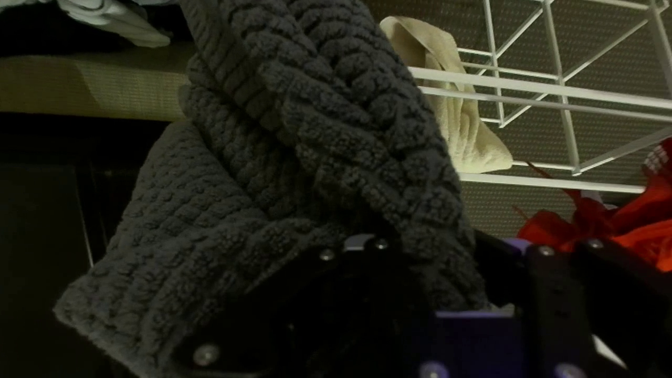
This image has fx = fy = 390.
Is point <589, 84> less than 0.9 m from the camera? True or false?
False.
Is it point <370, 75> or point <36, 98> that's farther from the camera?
Point <36, 98>.
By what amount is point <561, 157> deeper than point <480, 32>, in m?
About 0.21 m.
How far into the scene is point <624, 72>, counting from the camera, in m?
About 1.50 m.
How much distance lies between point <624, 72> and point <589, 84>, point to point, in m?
About 0.14 m.
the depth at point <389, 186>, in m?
About 0.14 m.
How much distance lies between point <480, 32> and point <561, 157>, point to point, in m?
About 0.63 m.
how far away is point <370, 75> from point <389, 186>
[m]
About 0.05 m.
